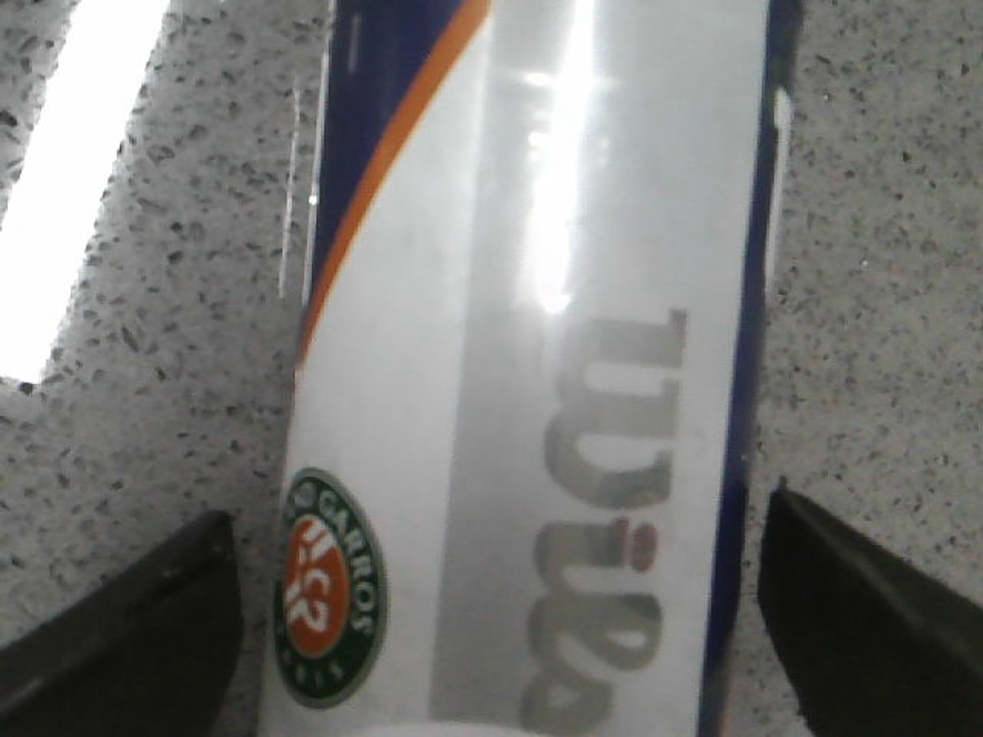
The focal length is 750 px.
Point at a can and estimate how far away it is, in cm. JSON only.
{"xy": [510, 525], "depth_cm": 8.0}
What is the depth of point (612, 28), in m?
0.08
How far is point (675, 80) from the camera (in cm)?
8.2
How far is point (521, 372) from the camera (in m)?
0.08
